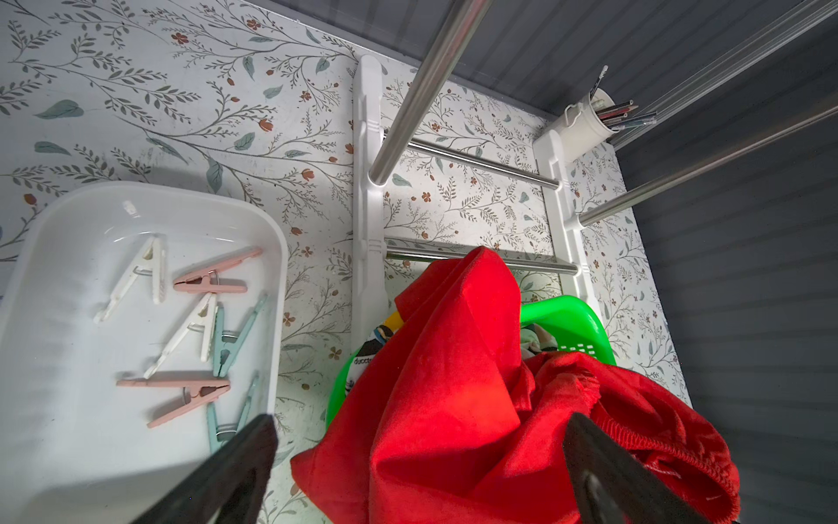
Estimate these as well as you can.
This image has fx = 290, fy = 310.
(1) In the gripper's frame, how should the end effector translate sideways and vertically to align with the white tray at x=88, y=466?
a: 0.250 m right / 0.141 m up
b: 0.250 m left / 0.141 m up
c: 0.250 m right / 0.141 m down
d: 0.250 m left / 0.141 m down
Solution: d
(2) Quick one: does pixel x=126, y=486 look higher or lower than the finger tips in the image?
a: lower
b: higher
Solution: a
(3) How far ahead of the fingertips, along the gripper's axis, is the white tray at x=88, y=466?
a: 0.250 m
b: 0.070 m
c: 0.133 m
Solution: b
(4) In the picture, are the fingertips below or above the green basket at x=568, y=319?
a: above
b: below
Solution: b
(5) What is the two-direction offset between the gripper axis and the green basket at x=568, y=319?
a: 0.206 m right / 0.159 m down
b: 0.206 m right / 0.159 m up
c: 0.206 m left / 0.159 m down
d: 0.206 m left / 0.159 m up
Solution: a
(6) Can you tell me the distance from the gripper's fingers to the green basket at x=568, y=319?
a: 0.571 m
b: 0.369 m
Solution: b
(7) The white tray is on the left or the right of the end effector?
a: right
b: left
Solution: b
